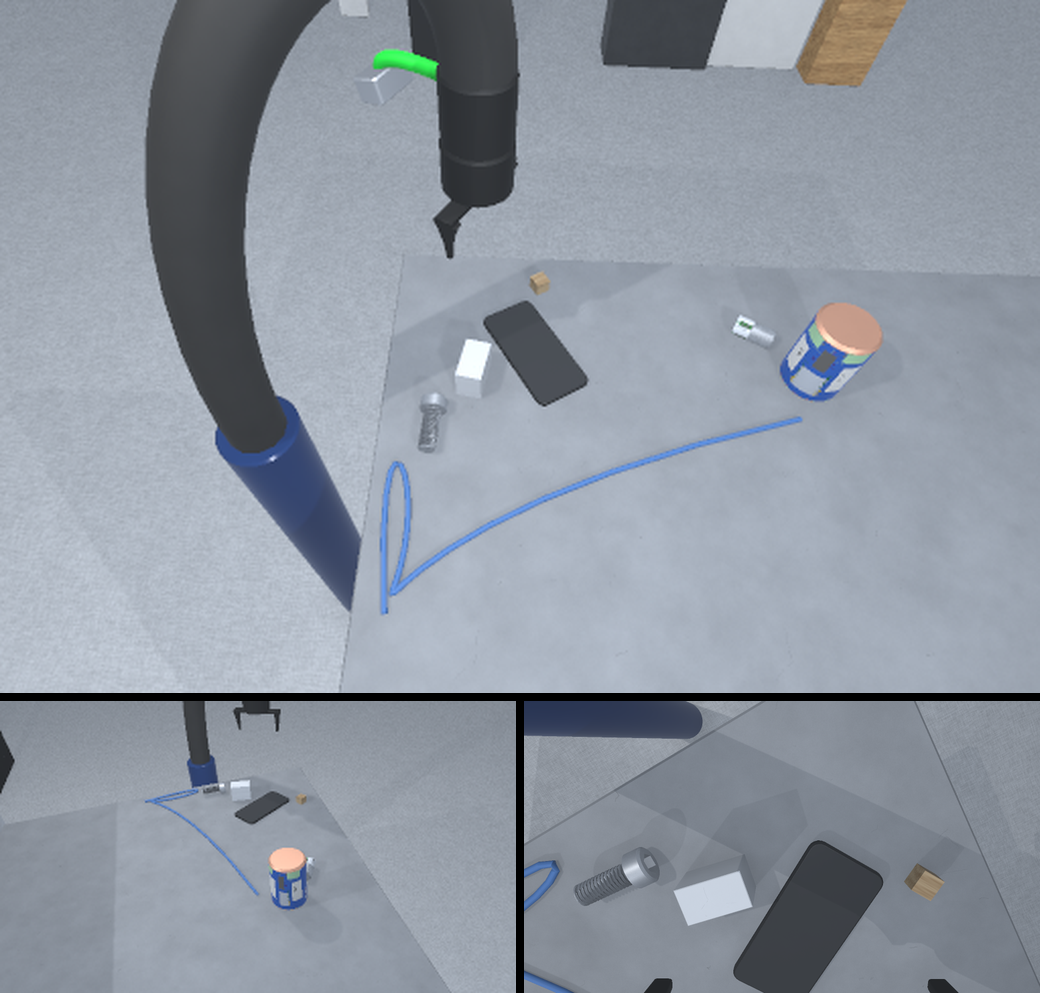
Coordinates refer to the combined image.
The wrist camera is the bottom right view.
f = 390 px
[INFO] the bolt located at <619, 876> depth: 30.5 cm
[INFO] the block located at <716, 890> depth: 28.8 cm
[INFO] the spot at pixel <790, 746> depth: 30.4 cm
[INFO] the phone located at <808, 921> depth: 33.5 cm
